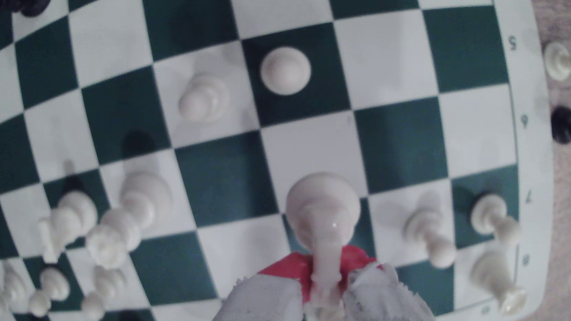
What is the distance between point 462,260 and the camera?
0.180 meters

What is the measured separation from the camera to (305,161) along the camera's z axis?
17.0cm

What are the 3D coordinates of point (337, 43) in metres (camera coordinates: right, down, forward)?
(0.020, -0.046, 0.159)

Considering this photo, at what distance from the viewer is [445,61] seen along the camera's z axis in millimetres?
160

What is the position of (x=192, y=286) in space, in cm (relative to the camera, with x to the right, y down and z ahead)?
(-4.3, 5.8, 18.5)

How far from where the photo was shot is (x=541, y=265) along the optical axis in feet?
0.589

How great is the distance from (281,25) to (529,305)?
19.2 centimetres

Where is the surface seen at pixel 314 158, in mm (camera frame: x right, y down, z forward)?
(11, -1, 170)

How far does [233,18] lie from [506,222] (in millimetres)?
137

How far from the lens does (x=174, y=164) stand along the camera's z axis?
17.1 cm

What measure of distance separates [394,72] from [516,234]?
0.083 m

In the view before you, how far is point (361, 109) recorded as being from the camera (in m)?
0.165

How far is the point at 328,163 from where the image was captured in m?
0.170

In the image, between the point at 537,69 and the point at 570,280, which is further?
the point at 570,280

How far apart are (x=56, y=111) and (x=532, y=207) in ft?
0.750

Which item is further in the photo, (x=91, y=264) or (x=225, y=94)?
(x=91, y=264)

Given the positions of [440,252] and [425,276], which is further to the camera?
[425,276]

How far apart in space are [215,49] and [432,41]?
0.285ft

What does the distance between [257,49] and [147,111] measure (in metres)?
0.052

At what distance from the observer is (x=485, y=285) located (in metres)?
0.169

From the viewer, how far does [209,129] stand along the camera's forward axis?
0.168 m
